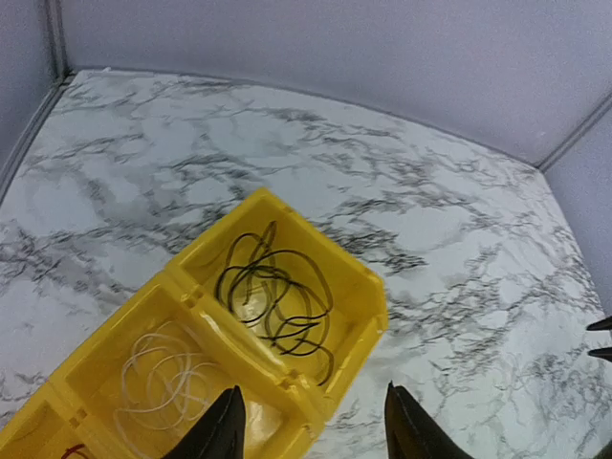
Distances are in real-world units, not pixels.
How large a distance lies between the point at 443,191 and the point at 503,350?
273 millimetres

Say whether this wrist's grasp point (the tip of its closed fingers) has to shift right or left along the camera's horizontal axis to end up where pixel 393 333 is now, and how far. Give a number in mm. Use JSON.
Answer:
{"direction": "right", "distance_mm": 90}

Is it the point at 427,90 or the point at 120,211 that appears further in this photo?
the point at 427,90

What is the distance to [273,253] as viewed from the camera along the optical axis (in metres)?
0.29

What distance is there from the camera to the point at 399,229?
430 millimetres

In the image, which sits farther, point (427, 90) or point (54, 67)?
point (427, 90)

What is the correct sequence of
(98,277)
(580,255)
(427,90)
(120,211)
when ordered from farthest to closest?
1. (580,255)
2. (427,90)
3. (120,211)
4. (98,277)

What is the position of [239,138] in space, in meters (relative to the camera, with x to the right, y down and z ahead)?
(-0.100, -0.135, 0.424)

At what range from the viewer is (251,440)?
0.794ft

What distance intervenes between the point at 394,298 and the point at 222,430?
1.057 feet

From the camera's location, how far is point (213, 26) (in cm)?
42.4

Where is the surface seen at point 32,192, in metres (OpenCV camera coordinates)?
(-0.331, -0.052, 0.282)

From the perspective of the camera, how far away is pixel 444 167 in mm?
551

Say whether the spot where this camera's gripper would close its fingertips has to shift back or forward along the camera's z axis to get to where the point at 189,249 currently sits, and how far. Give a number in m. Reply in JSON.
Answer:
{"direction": "forward", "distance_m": 0.145}

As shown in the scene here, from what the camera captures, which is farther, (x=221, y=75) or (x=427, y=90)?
(x=427, y=90)

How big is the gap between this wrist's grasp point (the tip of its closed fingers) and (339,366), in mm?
183

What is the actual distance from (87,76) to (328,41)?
0.41 meters

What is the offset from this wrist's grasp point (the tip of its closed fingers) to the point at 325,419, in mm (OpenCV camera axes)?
(10, 97, 144)

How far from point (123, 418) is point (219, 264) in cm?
16.9

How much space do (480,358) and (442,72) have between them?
502mm

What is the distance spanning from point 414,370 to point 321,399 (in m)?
0.15

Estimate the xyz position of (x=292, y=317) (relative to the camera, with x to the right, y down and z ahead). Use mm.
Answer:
(-19, 78, 302)

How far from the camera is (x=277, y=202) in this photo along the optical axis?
287 millimetres

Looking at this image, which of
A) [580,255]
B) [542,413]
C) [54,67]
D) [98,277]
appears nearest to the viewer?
[98,277]

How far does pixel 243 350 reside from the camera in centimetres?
21.2

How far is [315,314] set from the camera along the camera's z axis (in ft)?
1.06

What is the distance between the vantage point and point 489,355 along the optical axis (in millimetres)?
368
